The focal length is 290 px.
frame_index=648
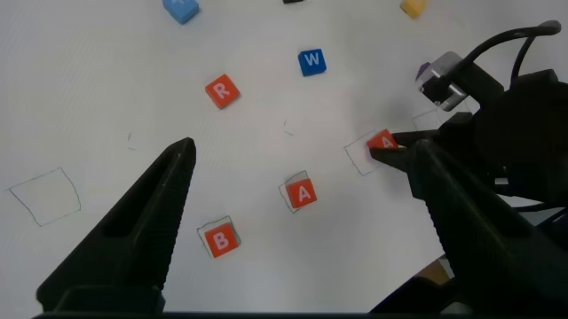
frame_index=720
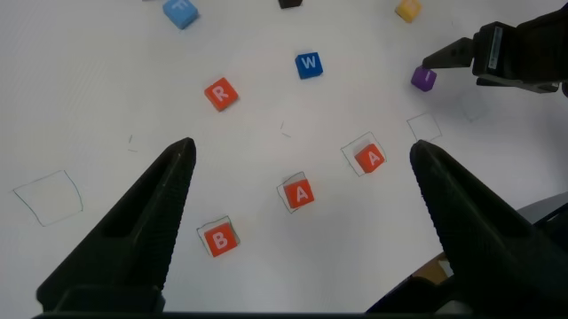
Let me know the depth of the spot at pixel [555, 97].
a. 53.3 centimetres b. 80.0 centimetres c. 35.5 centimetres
a
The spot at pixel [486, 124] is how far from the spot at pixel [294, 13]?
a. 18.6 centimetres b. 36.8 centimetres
b
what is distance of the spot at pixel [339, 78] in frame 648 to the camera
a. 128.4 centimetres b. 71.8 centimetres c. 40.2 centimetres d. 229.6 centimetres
c
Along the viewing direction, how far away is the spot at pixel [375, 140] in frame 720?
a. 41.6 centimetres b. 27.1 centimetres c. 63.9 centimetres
a
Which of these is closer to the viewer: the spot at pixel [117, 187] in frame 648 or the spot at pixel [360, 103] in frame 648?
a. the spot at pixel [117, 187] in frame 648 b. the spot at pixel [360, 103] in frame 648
a
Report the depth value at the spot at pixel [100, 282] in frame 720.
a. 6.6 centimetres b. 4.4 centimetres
a
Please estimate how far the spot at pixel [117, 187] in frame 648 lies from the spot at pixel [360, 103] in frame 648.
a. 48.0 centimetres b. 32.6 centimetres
b
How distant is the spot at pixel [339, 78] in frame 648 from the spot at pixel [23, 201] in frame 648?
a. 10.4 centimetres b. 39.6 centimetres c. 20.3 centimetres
b
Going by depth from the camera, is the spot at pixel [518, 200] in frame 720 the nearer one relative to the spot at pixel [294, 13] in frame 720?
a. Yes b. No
b
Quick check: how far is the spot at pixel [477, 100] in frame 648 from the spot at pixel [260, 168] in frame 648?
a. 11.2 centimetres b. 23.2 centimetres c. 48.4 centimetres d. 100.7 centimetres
b
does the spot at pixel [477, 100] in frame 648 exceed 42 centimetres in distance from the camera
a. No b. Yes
a
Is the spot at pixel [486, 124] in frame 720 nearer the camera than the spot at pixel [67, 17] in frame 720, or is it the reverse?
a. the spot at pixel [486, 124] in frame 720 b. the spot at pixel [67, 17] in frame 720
b
